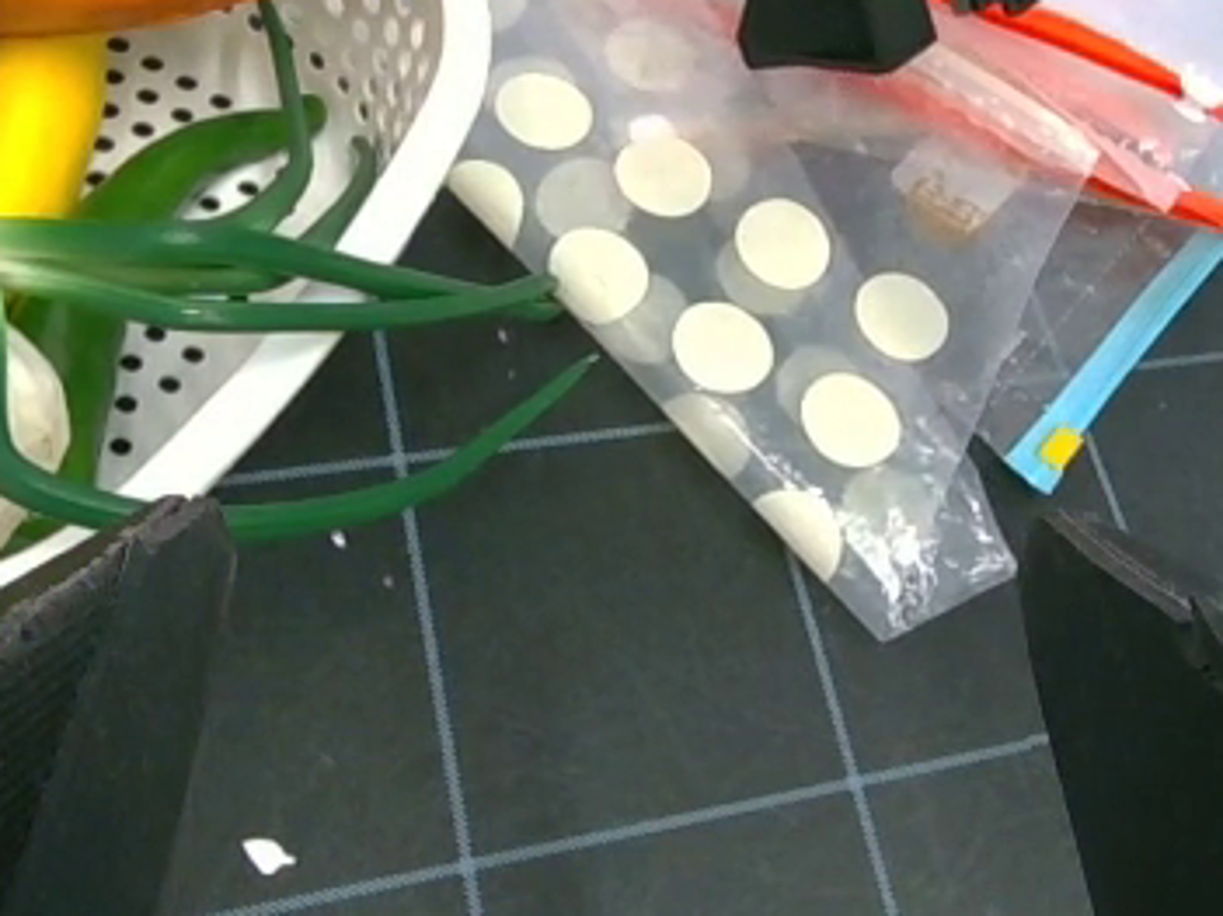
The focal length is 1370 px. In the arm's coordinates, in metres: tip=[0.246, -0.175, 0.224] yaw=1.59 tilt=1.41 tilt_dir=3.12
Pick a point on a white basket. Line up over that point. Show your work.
White basket: at (391, 40)
Where the gripper would land: (429, 886)
Error right in the image ≈ -0.032 m
Error up in the image ≈ 0.208 m
Image right, in the arm's axes = (cos(yaw), sin(yaw)) = (cos(1.59), sin(1.59)) = (-0.019, 1.000)
Image up, in the arm's axes = (-sin(yaw), cos(yaw)) = (-1.000, -0.019)
Move = error right × image right + error up × image up = -0.032 × (-0.019, 1.000) + 0.208 × (-1.000, -0.019) = (-0.207, -0.036) m
New position = tip + move = (0.246, -0.175) + (-0.207, -0.036) = (0.039, -0.211) m
Length of the move = √((-0.207)² + (-0.036)²) = 0.210 m
Already lined up (within 0.02 m)? 0.210 ≥ 0.02, so no
